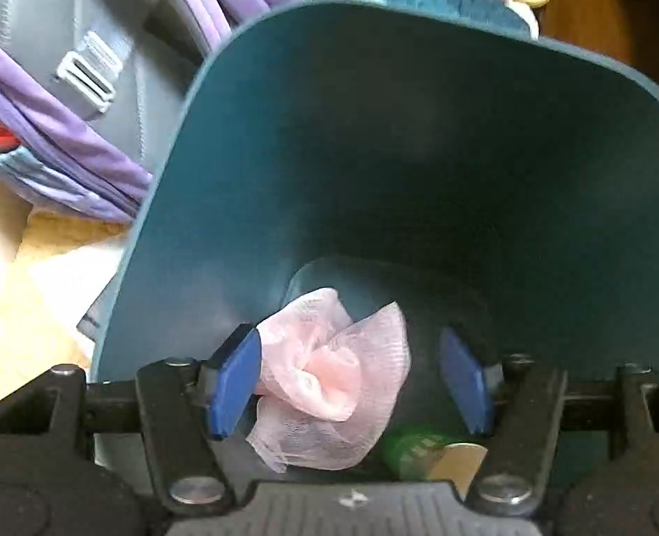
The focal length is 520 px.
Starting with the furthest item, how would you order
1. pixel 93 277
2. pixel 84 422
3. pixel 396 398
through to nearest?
pixel 93 277 > pixel 396 398 > pixel 84 422

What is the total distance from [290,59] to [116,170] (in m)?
0.185

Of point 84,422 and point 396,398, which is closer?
point 84,422

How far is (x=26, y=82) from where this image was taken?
0.259 metres

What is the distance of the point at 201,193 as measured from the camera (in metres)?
0.214

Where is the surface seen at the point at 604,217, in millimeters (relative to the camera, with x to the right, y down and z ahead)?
(148, -24, 254)

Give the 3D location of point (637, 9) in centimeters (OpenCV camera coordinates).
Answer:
(78.9, -64.1, 104.1)

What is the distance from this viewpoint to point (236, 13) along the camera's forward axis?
39.3 cm

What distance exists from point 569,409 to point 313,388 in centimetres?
26.8

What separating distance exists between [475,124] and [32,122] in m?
0.266

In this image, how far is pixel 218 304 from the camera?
0.273m

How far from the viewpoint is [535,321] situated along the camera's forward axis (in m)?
0.344

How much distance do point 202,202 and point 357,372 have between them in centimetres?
18.9

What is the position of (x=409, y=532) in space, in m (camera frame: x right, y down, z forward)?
(0.009, 0.031, 0.055)

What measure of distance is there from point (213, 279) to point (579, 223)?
205 millimetres

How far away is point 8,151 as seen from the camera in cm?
30.0

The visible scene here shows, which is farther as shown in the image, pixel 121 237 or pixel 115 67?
pixel 121 237

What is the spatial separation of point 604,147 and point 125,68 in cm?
30.1

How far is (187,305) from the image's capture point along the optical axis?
22.6cm

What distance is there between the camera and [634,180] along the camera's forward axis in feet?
0.724

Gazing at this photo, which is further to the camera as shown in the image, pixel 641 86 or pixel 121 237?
pixel 121 237

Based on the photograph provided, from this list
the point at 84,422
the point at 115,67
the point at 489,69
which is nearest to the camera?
the point at 84,422

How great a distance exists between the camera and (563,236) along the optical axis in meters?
0.296
